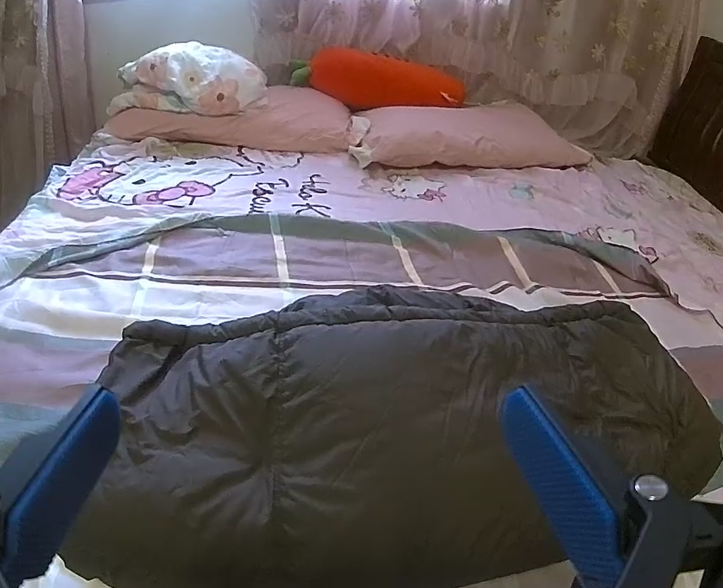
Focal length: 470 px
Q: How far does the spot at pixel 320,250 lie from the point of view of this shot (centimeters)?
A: 74.3 centimeters
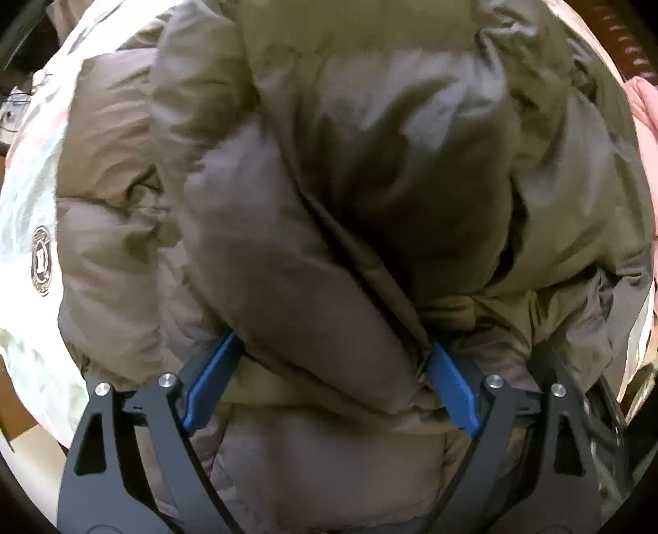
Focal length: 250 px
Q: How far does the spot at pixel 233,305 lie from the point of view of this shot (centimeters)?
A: 8.2 centimeters
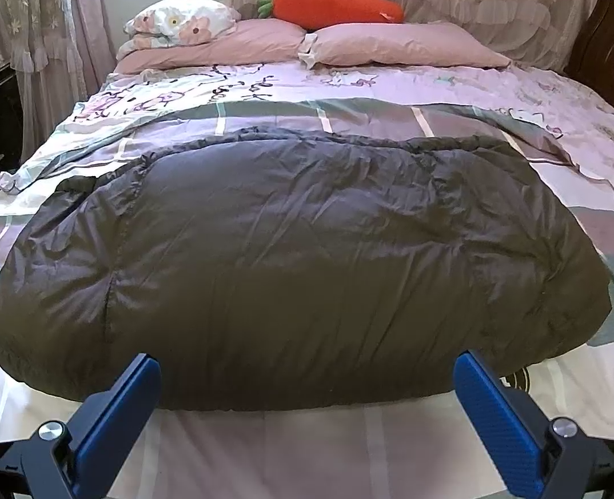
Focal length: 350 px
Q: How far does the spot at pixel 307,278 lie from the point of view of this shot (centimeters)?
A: 22.8 centimeters
